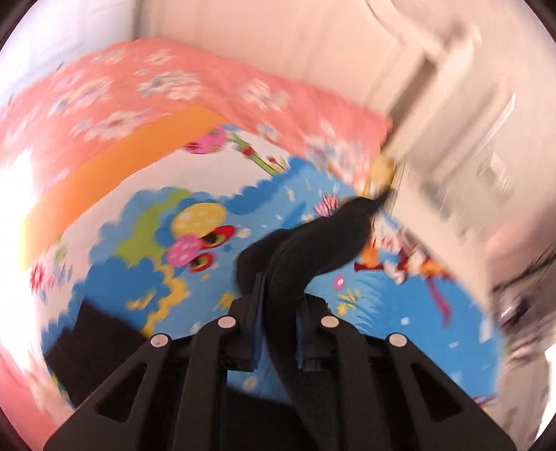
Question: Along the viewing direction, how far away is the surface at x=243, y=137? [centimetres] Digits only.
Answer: 41.0

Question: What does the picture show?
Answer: A gripper lifts a piece of black cloth above a colourful patterned surface, with pink flowered fabric behind it.

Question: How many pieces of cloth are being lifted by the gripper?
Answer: The gripper is lifting one piece of cloth.

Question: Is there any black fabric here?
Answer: Yes, there is black fabric in view.

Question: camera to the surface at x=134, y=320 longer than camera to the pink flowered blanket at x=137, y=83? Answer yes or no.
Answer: No.

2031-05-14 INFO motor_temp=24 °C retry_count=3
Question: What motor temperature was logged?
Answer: 24 °C

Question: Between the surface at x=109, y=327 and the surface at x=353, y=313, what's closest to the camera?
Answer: surface at x=109, y=327

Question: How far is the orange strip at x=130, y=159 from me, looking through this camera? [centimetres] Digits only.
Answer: 31.8

